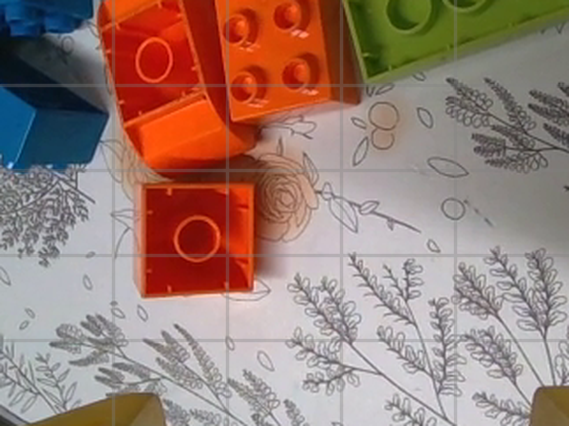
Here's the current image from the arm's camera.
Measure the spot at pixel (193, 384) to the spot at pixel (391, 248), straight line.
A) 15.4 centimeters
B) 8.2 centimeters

B)

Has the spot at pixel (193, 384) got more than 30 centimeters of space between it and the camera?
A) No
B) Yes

A)

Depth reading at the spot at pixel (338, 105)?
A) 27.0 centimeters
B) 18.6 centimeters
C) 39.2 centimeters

B)

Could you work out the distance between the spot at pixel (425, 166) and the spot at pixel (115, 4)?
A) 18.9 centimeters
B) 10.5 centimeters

B)

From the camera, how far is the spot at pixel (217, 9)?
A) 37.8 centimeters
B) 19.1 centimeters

B)

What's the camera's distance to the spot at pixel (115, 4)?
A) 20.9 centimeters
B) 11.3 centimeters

A)

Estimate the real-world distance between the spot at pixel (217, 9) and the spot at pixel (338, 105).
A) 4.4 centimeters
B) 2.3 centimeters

A)

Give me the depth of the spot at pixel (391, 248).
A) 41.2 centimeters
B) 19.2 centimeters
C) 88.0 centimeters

B)

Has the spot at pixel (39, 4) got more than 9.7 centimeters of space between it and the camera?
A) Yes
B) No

A)

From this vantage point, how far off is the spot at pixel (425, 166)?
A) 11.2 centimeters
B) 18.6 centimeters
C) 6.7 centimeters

B)

